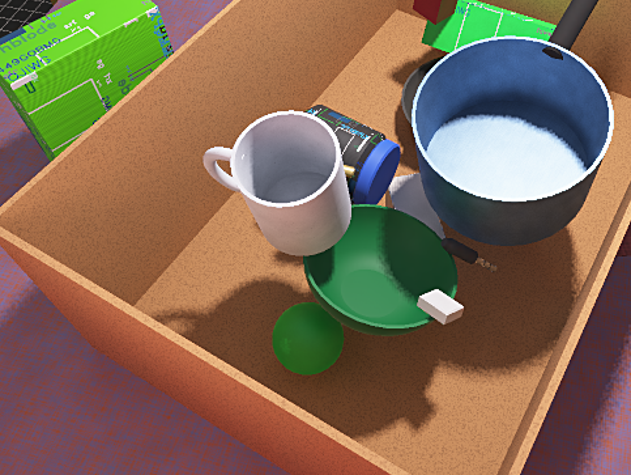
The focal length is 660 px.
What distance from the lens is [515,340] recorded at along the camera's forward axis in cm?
64.1

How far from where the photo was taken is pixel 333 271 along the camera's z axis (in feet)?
2.04

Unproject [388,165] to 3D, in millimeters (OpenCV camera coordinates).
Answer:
(73, -71, 647)

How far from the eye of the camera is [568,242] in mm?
693

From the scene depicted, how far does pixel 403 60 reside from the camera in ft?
2.83

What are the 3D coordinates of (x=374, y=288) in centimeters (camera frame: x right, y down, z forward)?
(5.6, 4.8, 61.8)

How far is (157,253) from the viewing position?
0.69 metres

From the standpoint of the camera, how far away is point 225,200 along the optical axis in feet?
2.49

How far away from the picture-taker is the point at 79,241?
1.922 feet

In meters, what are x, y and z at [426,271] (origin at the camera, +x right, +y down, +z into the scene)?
(0.106, 0.033, 0.621)

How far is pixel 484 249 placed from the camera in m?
0.70

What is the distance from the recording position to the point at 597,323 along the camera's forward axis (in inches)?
25.39
